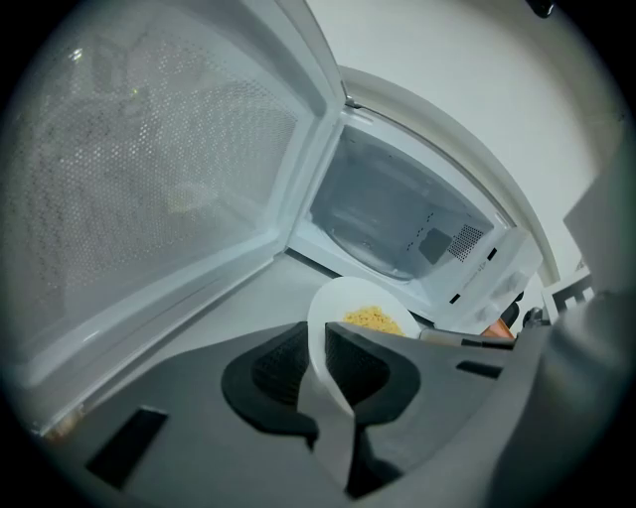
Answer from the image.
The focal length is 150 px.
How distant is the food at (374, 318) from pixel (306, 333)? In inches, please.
3.1 inches
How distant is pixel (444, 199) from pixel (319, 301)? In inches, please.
14.9 inches
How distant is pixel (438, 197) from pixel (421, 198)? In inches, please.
3.0 inches
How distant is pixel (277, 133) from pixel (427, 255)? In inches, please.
15.0 inches
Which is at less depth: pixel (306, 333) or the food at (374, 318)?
pixel (306, 333)
